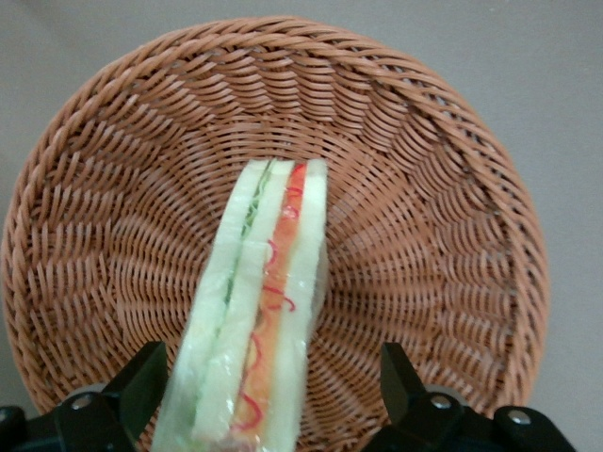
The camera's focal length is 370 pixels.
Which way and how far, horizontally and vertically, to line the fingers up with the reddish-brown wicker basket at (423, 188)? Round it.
3 inches to the right, 3 inches up

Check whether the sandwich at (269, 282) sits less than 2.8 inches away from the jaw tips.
yes

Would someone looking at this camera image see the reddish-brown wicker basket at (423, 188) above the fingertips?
yes

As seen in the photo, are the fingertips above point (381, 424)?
yes

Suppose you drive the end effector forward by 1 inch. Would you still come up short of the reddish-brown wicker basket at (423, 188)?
yes

